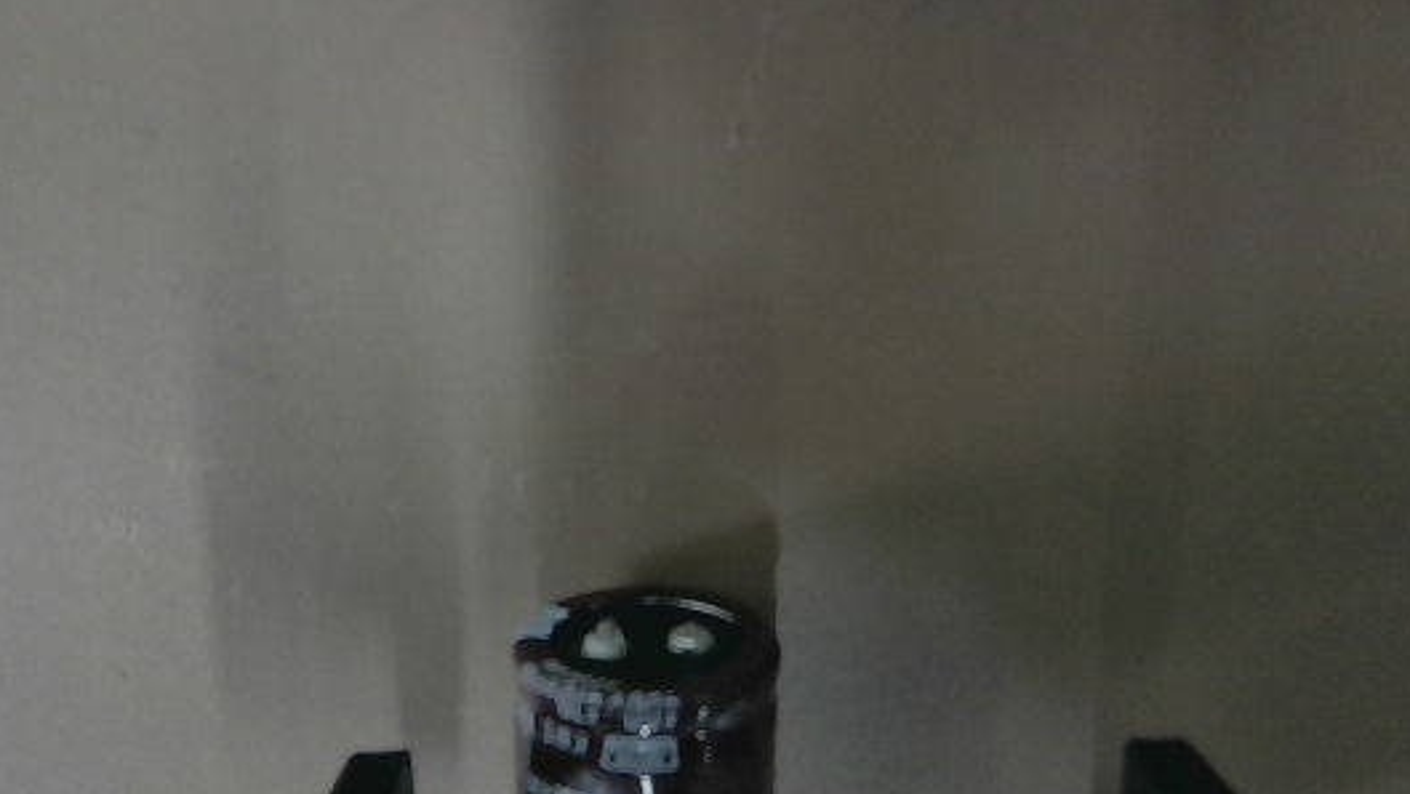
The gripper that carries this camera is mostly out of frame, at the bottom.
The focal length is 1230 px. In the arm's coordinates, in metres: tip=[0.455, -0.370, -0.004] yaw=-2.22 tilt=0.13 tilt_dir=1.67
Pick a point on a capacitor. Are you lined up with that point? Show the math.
Capacitor: at (643, 790)
Spot straight below the gripper: (758, 782)
Gap right in the picture ≈ -0.011 m
Gap up in the picture ≈ 0.017 m
Picture right, in the arm's axes = (cos(yaw), sin(yaw)) = (cos(-2.22), sin(-2.22)) = (-0.605, -0.797)
Picture up, in the arm's axes = (-sin(yaw), cos(yaw)) = (0.797, -0.605)
Move = gap right × picture right + gap up × picture up = -0.011 × (-0.605, -0.797) + 0.017 × (0.797, -0.605) = (0.020, -0.002) m
Target = tip + move = (0.455, -0.370) + (0.020, -0.002) = (0.475, -0.372) m
Length of the move = √(0.020² + (-0.002)²) = 0.02010 m
Lined up (within 0.02 m)? 0.02010 ≥ 0.02, so no
